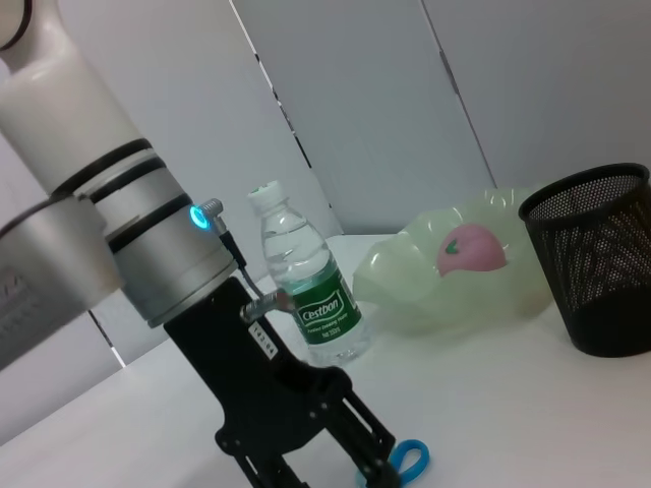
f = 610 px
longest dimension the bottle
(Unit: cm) 17.9
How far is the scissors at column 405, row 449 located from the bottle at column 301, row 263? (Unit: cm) 19.8
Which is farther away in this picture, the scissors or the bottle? bottle
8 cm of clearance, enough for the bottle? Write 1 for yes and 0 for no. 1
